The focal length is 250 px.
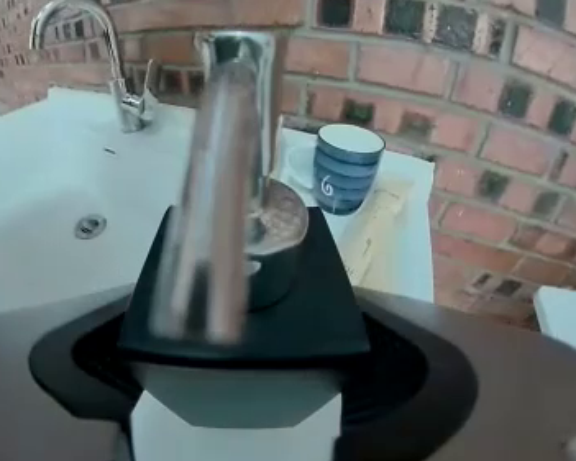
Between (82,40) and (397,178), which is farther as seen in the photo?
(82,40)

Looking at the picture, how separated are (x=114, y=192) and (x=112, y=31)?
27.0cm

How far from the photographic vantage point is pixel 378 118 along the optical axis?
30.1cm

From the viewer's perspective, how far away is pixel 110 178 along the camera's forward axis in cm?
30.8

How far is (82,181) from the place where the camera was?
0.969 ft

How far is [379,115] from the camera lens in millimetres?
297

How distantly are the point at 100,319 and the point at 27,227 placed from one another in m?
0.30

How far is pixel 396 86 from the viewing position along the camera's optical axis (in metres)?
0.26

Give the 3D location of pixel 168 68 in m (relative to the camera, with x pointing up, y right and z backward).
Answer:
(0.281, -0.211, -0.345)

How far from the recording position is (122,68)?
308 millimetres

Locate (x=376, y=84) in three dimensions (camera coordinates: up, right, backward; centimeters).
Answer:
(17.5, 11.7, -27.1)

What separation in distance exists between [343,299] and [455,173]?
321 millimetres

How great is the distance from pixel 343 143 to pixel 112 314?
0.794 feet

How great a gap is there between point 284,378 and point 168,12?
47.6cm

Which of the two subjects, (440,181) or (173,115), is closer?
(440,181)

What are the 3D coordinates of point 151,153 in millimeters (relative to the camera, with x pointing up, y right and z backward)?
(119, -223, -356)

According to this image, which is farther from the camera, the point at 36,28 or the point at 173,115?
the point at 173,115

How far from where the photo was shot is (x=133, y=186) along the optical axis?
30.3cm

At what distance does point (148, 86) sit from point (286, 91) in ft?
0.84

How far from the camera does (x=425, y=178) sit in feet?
1.00

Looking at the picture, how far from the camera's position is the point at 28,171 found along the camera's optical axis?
28.2 cm
